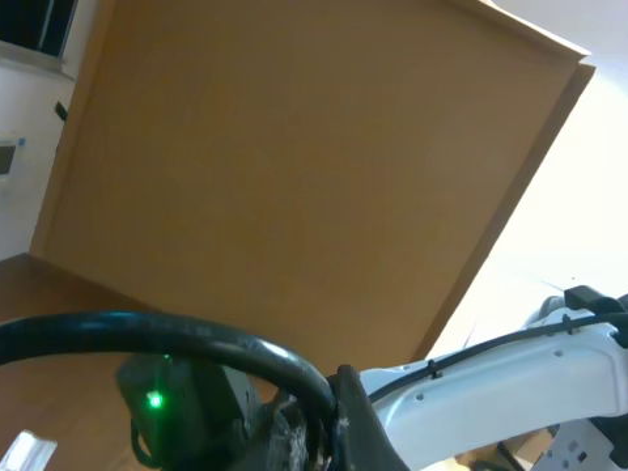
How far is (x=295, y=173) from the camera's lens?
83.3 cm

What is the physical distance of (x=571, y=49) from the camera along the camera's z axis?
2.333 feet

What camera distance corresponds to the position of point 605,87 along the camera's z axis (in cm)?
232.4

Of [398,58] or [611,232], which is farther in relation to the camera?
[611,232]

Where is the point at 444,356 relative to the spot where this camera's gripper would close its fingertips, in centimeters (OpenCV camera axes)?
(9.1, 5.4, 20.8)

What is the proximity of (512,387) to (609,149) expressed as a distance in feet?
8.891

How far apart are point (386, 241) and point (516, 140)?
308mm

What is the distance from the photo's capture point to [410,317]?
874mm

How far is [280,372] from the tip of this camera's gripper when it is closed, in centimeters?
2.6

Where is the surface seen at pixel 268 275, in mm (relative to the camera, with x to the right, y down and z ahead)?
(-92, 82, 884)

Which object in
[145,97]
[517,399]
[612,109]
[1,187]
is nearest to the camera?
[517,399]

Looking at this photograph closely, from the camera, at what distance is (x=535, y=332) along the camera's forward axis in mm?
291

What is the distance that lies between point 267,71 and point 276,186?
8.49 inches

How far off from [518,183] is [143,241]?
0.759 metres

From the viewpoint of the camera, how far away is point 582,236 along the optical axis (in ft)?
8.171

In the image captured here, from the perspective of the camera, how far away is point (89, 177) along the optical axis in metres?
0.874

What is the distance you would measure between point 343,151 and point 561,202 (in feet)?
7.169

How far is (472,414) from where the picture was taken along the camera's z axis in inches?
10.68

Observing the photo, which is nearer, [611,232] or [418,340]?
[418,340]

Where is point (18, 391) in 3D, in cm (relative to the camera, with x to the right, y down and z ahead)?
(-39.4, 20.9, 57.8)

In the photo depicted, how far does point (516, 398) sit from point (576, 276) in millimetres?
2719

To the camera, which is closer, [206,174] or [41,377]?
[41,377]

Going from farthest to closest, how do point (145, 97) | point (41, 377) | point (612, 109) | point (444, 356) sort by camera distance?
point (612, 109), point (145, 97), point (41, 377), point (444, 356)

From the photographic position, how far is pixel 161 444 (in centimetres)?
25.6

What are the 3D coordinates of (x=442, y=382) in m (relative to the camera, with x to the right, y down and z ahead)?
(0.086, 0.098, 0.280)

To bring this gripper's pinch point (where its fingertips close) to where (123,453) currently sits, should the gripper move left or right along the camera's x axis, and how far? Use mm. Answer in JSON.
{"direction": "left", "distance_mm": 248}

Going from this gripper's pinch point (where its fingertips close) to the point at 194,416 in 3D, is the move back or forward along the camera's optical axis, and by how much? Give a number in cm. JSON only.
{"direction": "forward", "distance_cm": 16.1}
